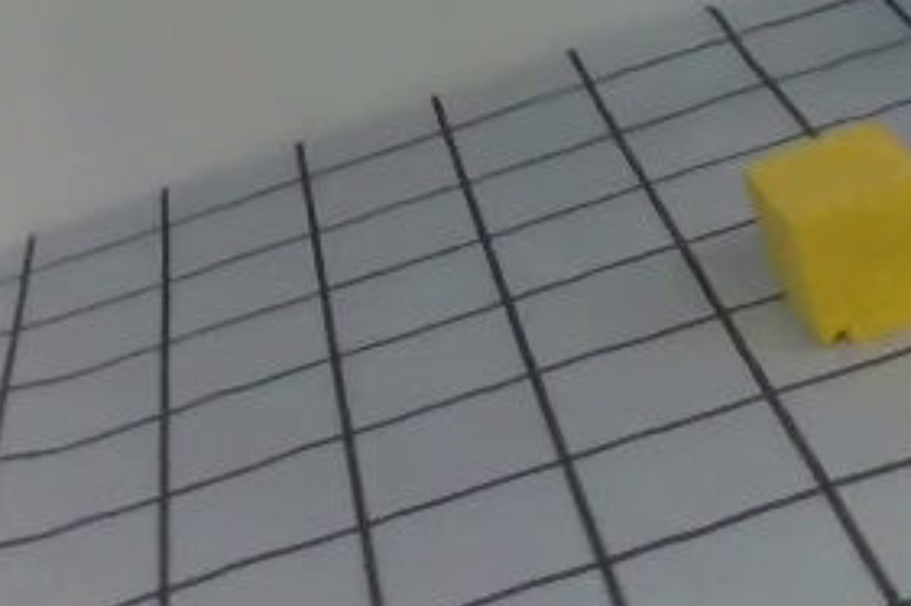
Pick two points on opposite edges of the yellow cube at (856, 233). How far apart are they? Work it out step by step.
Physical size ≈ 5.0 cm
Edge pixels: (826, 138), (888, 332)
Apparent size = √((888 - 826)² + (332 - 138)²) = 204 px
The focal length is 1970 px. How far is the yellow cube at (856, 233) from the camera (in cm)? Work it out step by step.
Distance = focal length × physical size / apparent size = 1970 × 5.0 / 204 = 48.3 cm
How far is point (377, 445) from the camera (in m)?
0.504
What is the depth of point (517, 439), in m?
0.486
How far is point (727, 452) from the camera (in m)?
0.453
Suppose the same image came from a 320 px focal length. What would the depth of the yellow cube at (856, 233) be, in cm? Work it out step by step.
Distance = focal length × physical size / apparent size = 320 × 5.0 / 204 = 7.8 cm
